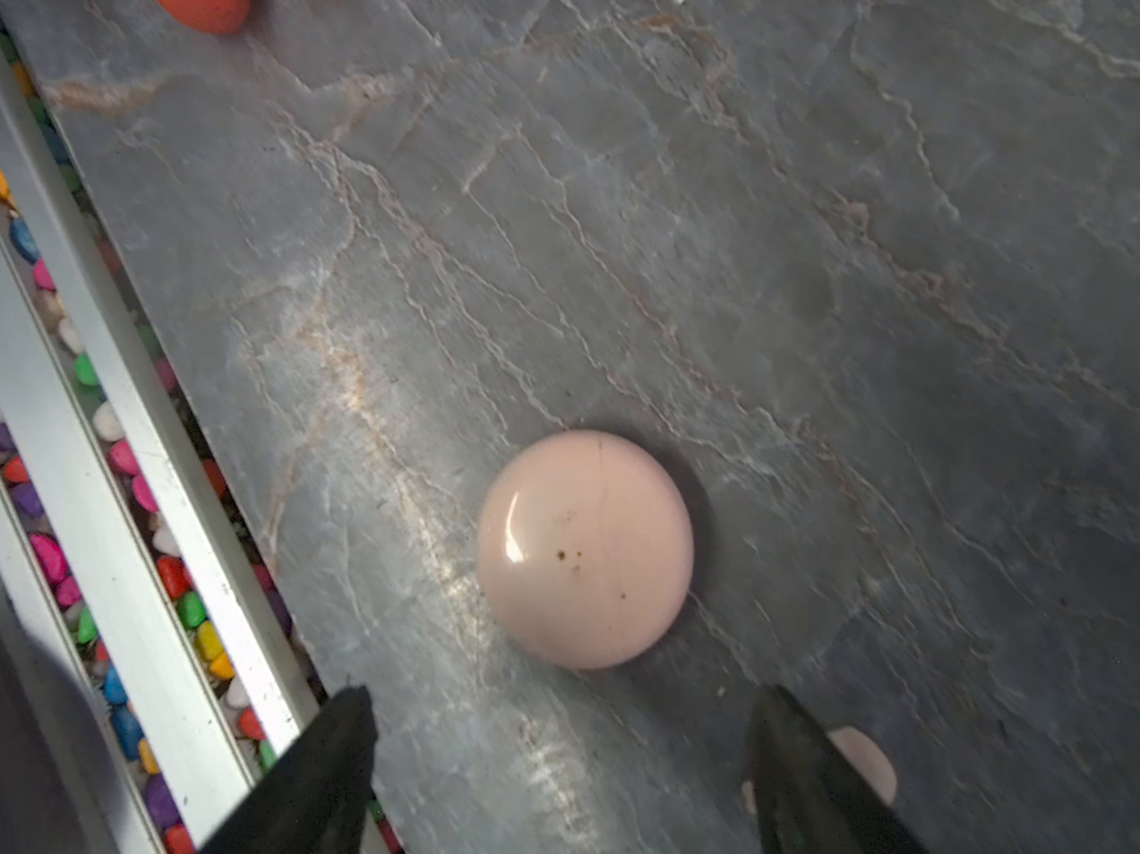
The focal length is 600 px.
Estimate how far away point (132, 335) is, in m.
0.169
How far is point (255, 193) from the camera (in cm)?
16.6
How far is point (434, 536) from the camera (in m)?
0.154
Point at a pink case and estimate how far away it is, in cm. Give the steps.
Pixel: (585, 549)
Endpoints: (477, 550), (694, 550)
Size in pixels = 694 − 477 = 217 px
Real size ≈ 4.8 cm
Depth = focal length × real size / size in pixels = 600 × 4.8 / 217 = 13.3 cm
